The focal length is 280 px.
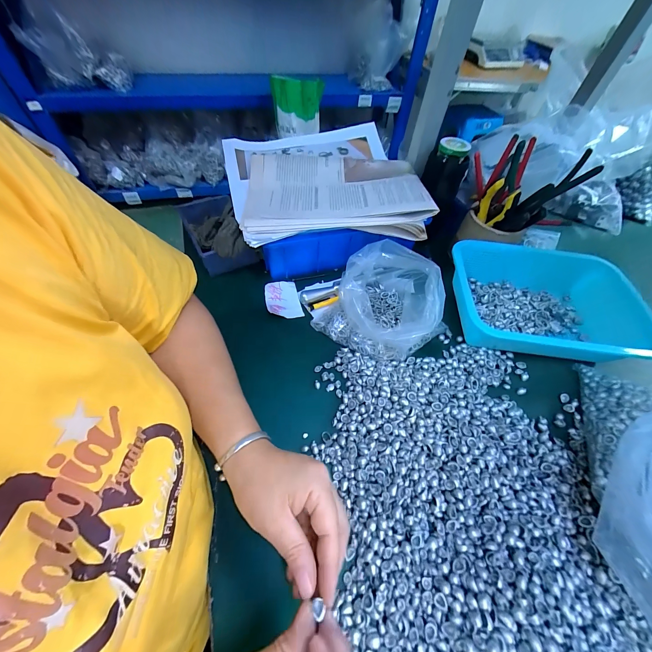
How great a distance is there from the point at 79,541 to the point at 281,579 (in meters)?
0.178

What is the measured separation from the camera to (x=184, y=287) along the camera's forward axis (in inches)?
11.14

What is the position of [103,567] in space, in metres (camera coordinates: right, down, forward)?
(-0.127, 0.138, 0.158)

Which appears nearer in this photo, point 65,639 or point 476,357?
point 65,639

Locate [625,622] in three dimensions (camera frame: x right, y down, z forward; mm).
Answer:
(263, 259, 244)

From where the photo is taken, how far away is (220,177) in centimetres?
199.9

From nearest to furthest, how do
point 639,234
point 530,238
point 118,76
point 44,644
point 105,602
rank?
point 44,644
point 105,602
point 530,238
point 639,234
point 118,76

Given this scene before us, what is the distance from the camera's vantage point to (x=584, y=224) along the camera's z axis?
627mm

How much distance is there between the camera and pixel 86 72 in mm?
1629

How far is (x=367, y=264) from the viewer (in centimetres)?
40.9

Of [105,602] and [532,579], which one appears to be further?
[532,579]

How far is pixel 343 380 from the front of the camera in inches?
14.79

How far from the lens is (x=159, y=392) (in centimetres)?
21.0

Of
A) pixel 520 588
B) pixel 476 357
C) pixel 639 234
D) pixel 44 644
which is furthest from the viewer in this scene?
pixel 639 234

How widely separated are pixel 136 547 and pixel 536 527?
13.85 inches

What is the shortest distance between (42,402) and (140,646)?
0.535ft

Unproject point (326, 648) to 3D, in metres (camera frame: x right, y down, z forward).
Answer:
(0.000, 0.193, 0.167)

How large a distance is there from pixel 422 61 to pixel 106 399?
1.636 meters

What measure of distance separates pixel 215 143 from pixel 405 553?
2.444 meters

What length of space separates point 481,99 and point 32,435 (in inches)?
90.89

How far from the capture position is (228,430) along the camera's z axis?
246 mm

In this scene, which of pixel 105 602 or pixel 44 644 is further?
pixel 105 602

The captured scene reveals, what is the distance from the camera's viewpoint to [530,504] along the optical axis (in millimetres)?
295
